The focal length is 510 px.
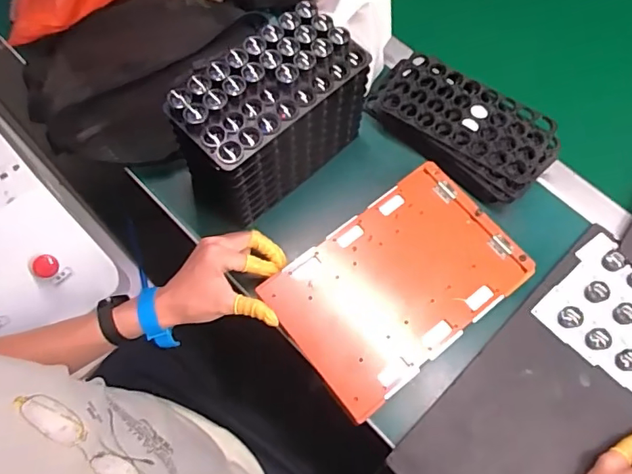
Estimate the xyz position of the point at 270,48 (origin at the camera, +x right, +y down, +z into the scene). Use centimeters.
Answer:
(-4.4, -18.7, 50.6)

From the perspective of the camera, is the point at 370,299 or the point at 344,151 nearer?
the point at 370,299

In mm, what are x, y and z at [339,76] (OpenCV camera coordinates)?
(24, -162, 518)

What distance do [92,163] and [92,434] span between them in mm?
709

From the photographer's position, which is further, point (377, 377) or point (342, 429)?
point (342, 429)

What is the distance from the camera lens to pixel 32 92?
669mm

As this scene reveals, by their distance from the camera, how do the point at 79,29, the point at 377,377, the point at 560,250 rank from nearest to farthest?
1. the point at 377,377
2. the point at 560,250
3. the point at 79,29

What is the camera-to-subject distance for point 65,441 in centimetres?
31.7

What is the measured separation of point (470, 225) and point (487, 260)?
0.141ft

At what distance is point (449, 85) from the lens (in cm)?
62.2

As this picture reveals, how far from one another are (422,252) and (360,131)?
0.18 m

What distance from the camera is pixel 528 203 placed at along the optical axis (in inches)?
24.00

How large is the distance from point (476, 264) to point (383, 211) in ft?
0.37

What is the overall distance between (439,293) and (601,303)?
183 millimetres

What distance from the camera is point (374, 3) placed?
1.922 feet

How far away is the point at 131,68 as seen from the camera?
0.64 metres

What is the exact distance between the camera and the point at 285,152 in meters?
0.53

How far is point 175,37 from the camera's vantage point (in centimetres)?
65.6

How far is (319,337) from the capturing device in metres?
0.51

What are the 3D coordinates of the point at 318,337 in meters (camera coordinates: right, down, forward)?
(0.002, 0.101, 0.513)

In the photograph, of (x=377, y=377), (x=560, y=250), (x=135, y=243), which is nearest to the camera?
(x=377, y=377)

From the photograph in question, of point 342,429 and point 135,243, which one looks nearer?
point 342,429

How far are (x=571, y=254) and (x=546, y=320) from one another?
0.289 feet
